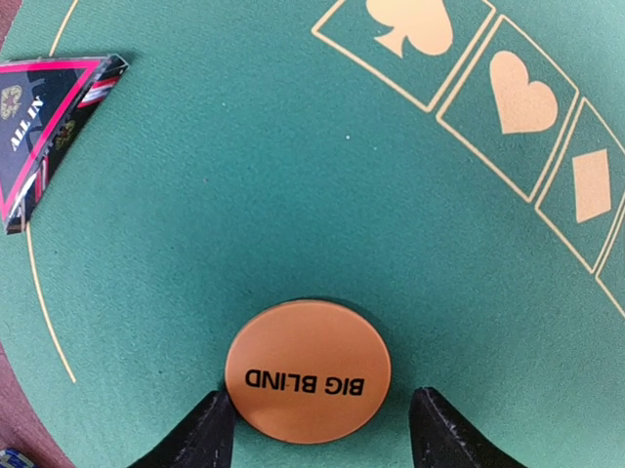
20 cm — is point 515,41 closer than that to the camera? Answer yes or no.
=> Yes
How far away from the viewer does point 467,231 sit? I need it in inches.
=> 3.7
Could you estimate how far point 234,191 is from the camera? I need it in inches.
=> 3.5
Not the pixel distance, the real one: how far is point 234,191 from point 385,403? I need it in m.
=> 0.080
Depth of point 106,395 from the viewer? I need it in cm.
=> 9.0
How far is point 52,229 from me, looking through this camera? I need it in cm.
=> 8.5
